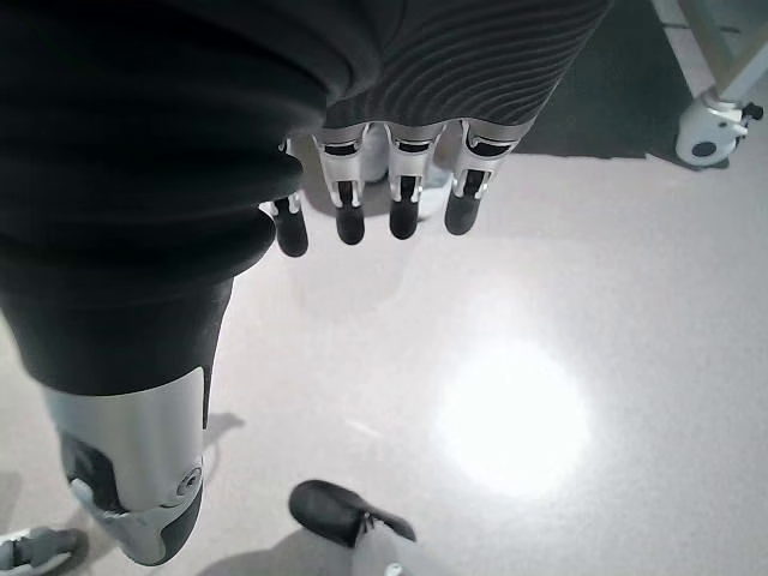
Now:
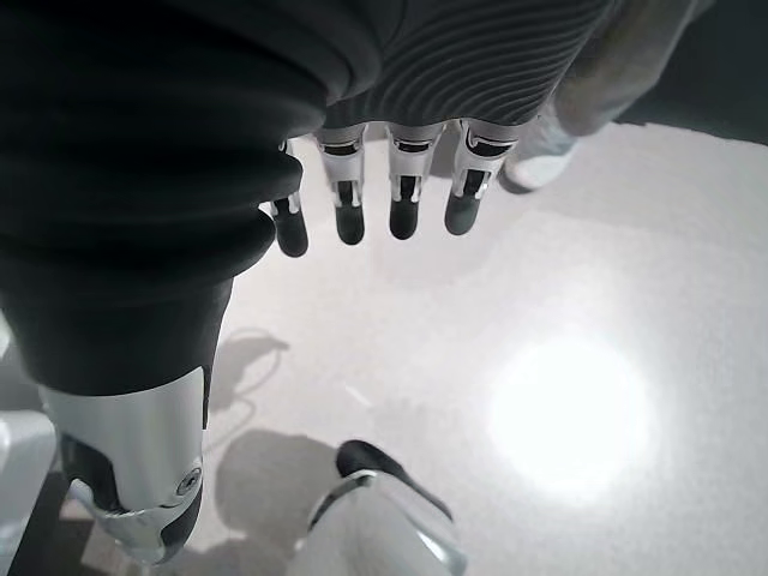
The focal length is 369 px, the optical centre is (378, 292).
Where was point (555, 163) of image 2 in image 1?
[435, 195]
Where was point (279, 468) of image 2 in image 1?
[232, 532]
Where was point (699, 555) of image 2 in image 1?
[623, 500]
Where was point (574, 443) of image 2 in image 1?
[502, 428]
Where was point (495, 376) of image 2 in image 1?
[424, 385]
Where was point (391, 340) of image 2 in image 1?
[326, 374]
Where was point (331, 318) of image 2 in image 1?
[264, 366]
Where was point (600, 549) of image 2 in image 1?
[545, 519]
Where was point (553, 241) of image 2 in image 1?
[449, 259]
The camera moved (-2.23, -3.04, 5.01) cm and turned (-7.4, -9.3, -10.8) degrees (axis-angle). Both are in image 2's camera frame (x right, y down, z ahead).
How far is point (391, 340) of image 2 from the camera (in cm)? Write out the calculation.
Same point in image 1: (326, 374)
Lens distortion: small
With the camera's turn undone = (326, 374) rotated by (7.4, 9.3, 10.8) degrees = (377, 319)
Disparity in y = 319 - 340 = -21 px
Pixels from centre = 319 - 292 = 27 px
Depth = (focal length · move down - pixels from centre · move ahead) / disparity = (369 · (-3.04) - 27 · 5.01) / (-21) = (-1121.76 - 135.27) / (-21) = -1257.03 / (-21) = 59.9 cm
